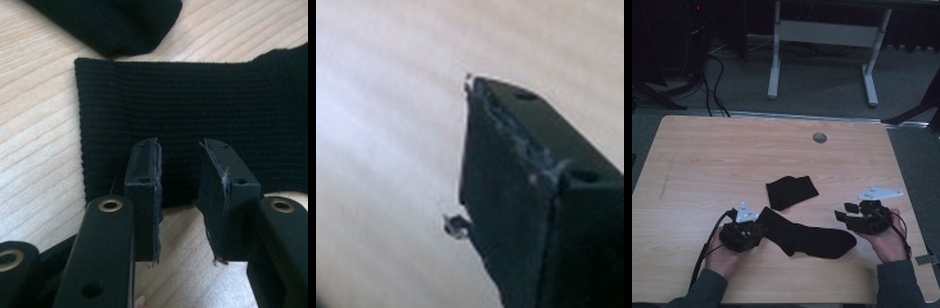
Prompt: Say whether the spot at pixel column 428, row 112 is located less than 0.11 meters from the camera that shot this.
Response: Nope.

Prompt: What is the Euclidean distance between the spot at pixel column 397, row 201 and the spot at pixel column 406, row 78? (in metres)
Response: 0.041 meters.

Prompt: How far off is the spot at pixel column 605, row 118 from whoever took this picture? (in metres)
Response: 0.200 meters.

Prompt: The spot at pixel column 597, row 281 or the spot at pixel column 406, row 78: which one is farther away from the camera?
Response: The spot at pixel column 406, row 78.

Prompt: From the camera, how far is the spot at pixel column 342, row 172? (in metres)
Response: 0.180 meters.

Prompt: For this image, determine the depth of the spot at pixel column 397, row 201. (in metres)
Response: 0.179 meters.

